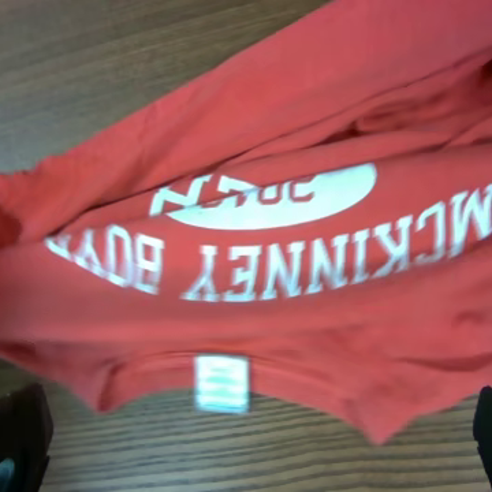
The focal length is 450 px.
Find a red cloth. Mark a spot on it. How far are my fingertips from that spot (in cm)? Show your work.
Where the fingertips would meet: pixel (271, 407), depth ≈ 9.5 cm
Red cloth: pixel (469, 231), depth ≈ 26.6 cm
Forward = object depth − fingertip depth = 26.6 − 9.5 = 17.1 cm
Right of the fingertips ≈ 11.9 cm
Down from the fingertips ≈ -4.3 cm
Total distance = √(forward² + right² + down²) = √(17.1² + 11.9² + (-4.3)²) = 21.3 cm
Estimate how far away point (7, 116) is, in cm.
35.1
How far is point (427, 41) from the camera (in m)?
0.269
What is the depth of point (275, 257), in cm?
28.5
